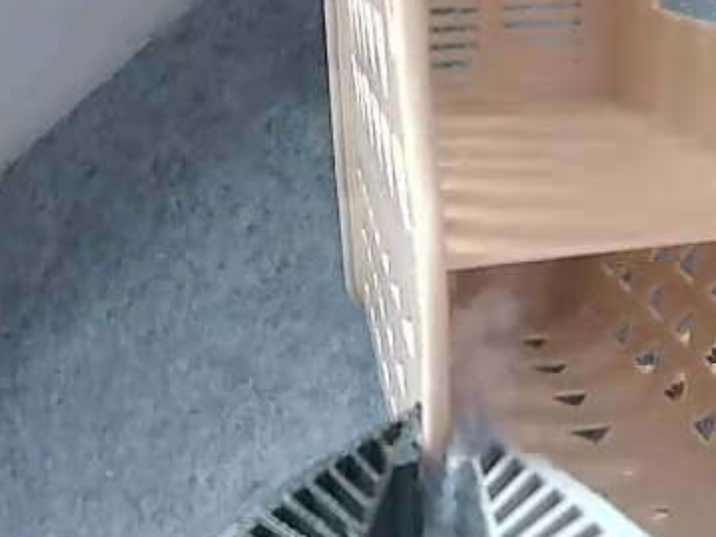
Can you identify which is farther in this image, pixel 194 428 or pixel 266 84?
pixel 266 84

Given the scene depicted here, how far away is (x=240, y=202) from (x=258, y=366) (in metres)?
0.075

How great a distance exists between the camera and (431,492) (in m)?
0.125

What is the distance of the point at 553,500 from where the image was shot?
0.105m

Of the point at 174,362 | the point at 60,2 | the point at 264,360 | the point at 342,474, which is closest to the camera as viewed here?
the point at 342,474

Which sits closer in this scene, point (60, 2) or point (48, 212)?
point (60, 2)

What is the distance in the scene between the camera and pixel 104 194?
450 millimetres

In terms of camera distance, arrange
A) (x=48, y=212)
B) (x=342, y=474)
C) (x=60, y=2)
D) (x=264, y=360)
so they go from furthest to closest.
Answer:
(x=48, y=212)
(x=60, y=2)
(x=264, y=360)
(x=342, y=474)

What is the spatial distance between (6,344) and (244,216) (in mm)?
155

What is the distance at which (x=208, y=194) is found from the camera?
40.3 cm

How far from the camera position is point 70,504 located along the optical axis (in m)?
0.395

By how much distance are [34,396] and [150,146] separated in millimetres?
127

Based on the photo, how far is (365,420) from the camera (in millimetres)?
315

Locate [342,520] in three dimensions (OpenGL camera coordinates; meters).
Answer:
(-0.002, -0.030, -0.108)

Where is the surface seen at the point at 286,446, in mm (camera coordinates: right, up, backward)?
(-26, -65, -333)

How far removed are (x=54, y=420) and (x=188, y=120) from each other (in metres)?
0.148

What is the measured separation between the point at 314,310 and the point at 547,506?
0.244 metres

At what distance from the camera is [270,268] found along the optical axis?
0.366 m

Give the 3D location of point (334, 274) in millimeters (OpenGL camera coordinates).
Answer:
(-9, -2, -345)

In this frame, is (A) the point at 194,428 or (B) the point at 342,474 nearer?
(B) the point at 342,474

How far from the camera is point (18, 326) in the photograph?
459 millimetres

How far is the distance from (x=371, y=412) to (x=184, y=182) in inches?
6.20

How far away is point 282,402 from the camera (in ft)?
1.119
